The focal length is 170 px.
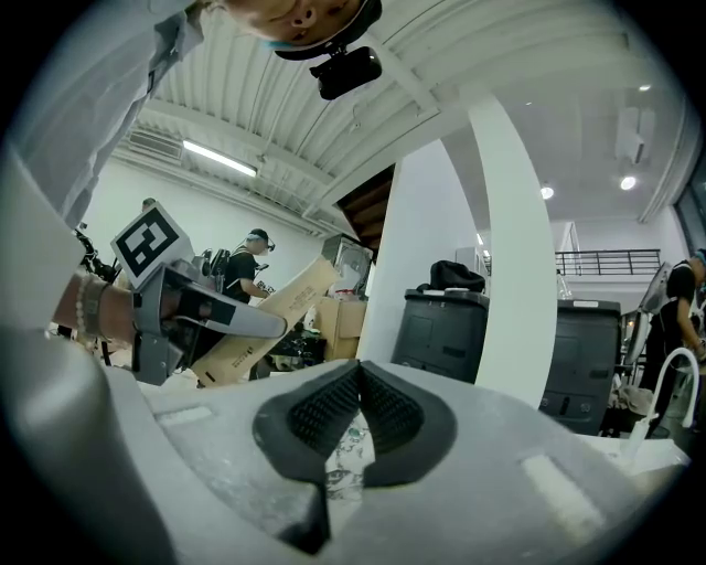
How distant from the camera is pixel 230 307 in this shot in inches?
5.11

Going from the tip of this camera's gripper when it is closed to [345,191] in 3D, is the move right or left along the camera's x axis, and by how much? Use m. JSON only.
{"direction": "left", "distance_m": 0.152}

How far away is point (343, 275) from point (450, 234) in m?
1.576

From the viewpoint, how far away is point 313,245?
390.7 cm

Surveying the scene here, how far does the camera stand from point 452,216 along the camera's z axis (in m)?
2.209

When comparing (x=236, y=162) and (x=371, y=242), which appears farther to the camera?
(x=371, y=242)

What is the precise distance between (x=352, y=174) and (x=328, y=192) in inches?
23.19

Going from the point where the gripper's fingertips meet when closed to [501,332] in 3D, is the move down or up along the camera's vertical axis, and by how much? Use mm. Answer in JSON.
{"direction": "down", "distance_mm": 115}

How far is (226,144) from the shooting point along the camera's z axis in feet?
5.722

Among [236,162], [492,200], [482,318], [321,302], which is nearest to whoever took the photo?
[492,200]

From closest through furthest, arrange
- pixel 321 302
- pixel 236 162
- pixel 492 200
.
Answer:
pixel 492 200, pixel 321 302, pixel 236 162

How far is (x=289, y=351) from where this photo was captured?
3.371ft

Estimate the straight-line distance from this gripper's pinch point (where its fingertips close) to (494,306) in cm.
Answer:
56.9

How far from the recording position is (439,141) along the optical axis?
2280 millimetres

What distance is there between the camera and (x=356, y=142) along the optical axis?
65.26 inches

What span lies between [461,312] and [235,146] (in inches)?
134.70

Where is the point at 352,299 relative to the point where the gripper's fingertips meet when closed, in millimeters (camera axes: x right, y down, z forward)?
(-39, 170, 1629)

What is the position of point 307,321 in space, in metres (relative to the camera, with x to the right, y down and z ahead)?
(-0.415, 0.362, 1.340)

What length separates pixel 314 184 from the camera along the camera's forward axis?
2608mm

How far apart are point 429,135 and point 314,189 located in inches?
83.47

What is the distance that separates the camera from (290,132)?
1616 millimetres

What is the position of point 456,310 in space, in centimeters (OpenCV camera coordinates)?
(55.6, 18.1, 84.7)

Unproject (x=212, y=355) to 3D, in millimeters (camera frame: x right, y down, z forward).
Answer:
(-149, 80, 131)

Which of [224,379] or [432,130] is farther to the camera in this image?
[432,130]

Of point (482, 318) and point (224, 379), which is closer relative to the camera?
point (224, 379)

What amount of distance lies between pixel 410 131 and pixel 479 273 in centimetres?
201.9

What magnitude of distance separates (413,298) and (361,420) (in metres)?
0.778
